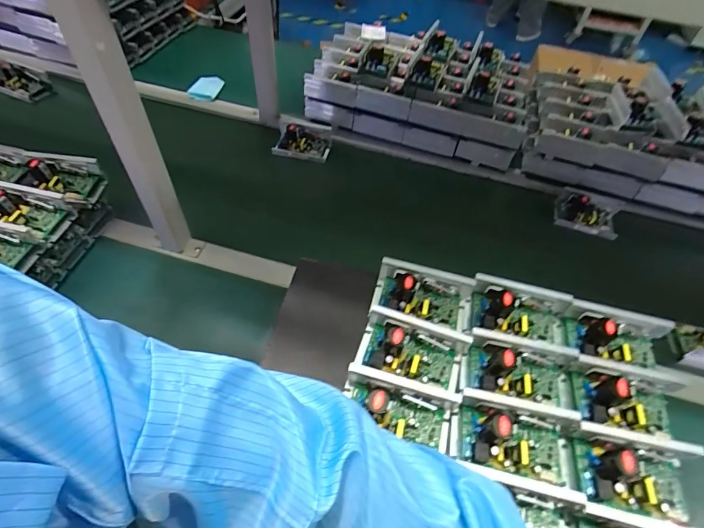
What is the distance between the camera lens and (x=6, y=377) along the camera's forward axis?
151 mm

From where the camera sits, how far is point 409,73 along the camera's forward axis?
919 millimetres

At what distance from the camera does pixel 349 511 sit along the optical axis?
0.809 ft

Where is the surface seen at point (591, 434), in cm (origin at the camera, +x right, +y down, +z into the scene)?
(26.8, 19.1, 43.9)

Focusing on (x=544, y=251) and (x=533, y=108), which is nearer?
(x=544, y=251)

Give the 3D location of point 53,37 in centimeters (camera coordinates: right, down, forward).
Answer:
(-81.6, -61.9, 107.4)

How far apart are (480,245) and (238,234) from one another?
674mm

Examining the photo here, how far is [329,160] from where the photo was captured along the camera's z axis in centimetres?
102.5

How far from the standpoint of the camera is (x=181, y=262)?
0.756 m

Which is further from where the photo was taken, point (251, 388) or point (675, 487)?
point (675, 487)

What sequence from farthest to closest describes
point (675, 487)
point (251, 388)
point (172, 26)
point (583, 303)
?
point (172, 26) → point (583, 303) → point (675, 487) → point (251, 388)

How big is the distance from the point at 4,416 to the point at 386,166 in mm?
924

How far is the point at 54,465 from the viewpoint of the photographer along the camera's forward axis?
154 mm

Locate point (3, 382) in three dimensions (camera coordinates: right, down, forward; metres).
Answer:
(-0.132, 0.045, 0.149)

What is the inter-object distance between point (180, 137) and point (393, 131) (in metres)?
0.552

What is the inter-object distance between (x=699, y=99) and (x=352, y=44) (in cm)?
88.6

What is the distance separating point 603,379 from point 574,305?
0.098 meters

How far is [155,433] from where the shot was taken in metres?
0.182

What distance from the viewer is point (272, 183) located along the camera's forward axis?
1.065 meters

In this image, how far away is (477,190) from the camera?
3.195 feet

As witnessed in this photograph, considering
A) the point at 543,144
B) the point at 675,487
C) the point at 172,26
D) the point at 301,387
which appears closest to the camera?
the point at 301,387

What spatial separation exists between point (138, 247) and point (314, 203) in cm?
47.1

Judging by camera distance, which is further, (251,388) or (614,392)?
(614,392)
